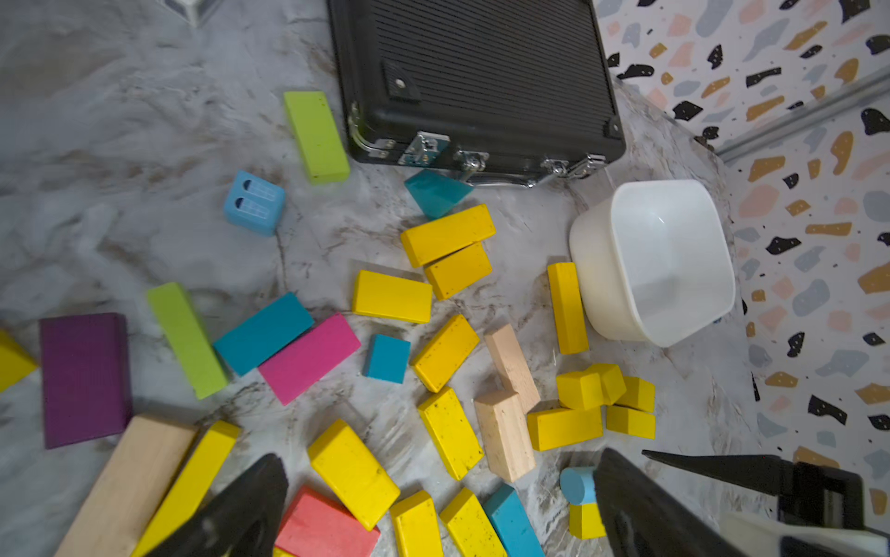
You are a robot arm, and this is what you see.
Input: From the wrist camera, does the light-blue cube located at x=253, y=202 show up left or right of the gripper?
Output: left
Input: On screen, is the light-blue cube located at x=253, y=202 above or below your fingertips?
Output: above
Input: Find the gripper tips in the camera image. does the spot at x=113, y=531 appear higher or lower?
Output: lower
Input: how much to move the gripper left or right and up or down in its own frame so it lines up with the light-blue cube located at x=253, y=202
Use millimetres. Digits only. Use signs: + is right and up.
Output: [-119, 44]
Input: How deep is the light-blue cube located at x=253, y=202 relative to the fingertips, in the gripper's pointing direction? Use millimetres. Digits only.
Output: 140
